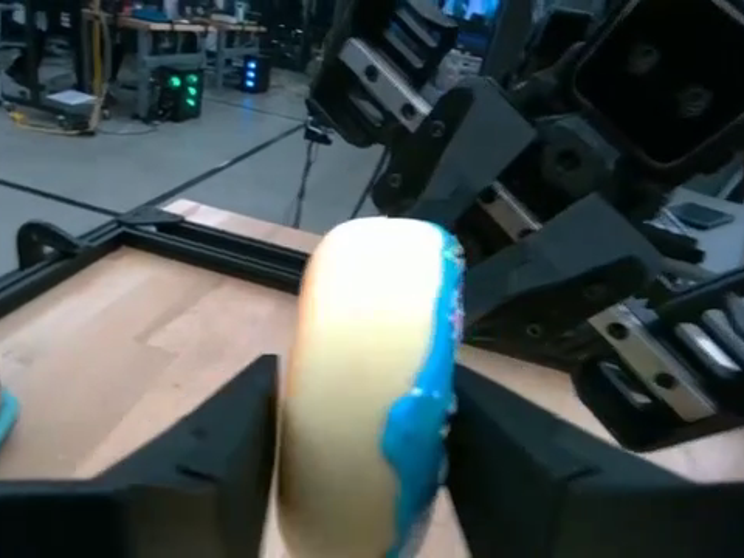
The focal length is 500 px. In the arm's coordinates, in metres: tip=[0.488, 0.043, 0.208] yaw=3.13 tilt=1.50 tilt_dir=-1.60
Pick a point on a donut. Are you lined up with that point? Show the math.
Donut: at (369, 372)
Going straight down, the gripper lands at: (349, 371)
Offset right in the image ≈ -0.002 m
Offset up in the image ≈ -0.025 m
Image right, in the arm's axes = (cos(yaw), sin(yaw)) = (cos(3.13), sin(3.13)) = (-1.000, 0.012)
Image up, in the arm's axes = (-sin(yaw), cos(yaw)) = (-0.012, -1.000)
Move = offset right × image right + offset up × image up = -0.002 × (-1.000, 0.012) + (-0.025) × (-0.012, -1.000) = (0.002, 0.025) m
Target = tip + move = (0.488, 0.043) + (0.002, 0.025) = (0.490, 0.068) m
Distance to move = √(0.002² + 0.025²) = 0.025 m
Lined up (within 0.02 m)? 0.025 ≥ 0.02, so no
